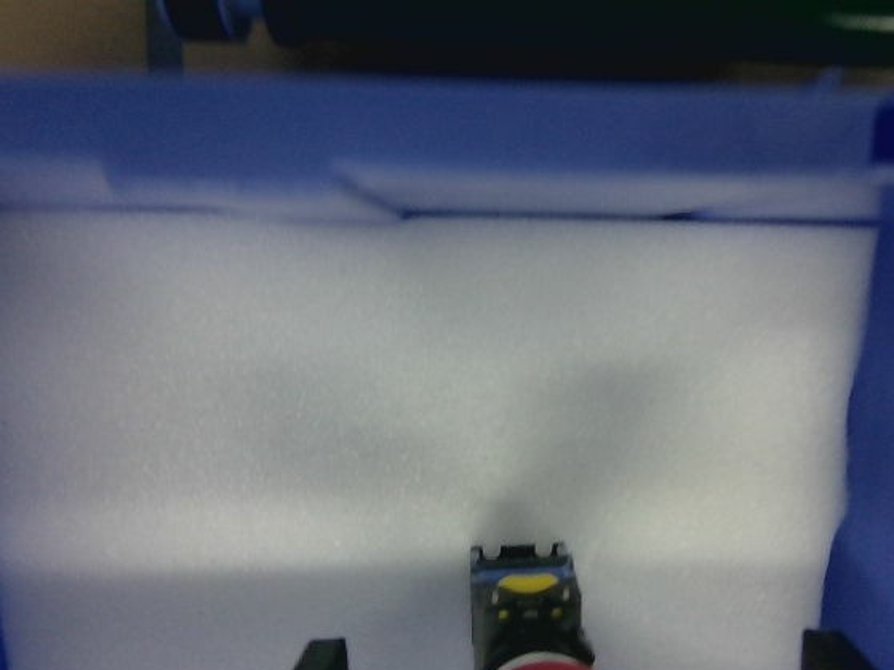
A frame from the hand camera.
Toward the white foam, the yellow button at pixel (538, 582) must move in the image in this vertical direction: up.
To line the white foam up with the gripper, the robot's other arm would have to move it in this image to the right.
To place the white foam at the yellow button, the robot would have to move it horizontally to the right in the image.
